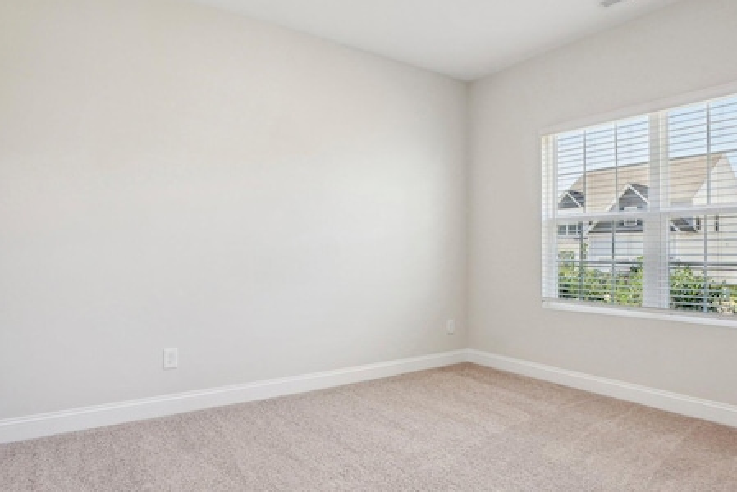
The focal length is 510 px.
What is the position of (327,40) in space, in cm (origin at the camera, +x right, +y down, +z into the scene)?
(-31, -160, 397)

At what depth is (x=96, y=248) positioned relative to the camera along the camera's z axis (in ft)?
10.2

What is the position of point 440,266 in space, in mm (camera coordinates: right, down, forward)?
(673, 186, 4657)

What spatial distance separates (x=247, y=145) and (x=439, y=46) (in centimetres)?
171

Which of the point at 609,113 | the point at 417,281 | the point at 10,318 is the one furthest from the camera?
the point at 417,281

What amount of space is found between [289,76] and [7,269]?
84.5 inches

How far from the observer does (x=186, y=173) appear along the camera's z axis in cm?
339

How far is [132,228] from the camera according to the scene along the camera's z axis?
3.22 metres

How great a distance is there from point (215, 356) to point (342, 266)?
115 cm

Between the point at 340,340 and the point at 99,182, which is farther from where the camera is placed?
the point at 340,340

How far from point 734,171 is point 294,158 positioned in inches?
114

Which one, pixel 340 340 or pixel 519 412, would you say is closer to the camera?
pixel 519 412

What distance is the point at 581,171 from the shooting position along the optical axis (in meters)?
3.87

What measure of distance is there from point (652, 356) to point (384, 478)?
2097 mm

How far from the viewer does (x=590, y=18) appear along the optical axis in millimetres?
3450

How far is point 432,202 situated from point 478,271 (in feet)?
2.56

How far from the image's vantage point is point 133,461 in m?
2.62

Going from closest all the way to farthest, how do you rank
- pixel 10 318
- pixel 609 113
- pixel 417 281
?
pixel 10 318 → pixel 609 113 → pixel 417 281

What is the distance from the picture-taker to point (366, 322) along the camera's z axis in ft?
13.8

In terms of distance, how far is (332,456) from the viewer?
2.66 m

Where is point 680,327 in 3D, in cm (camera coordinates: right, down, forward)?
(203, 53, 321)

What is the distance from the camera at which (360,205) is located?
13.7ft

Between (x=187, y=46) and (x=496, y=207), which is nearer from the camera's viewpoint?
(x=187, y=46)
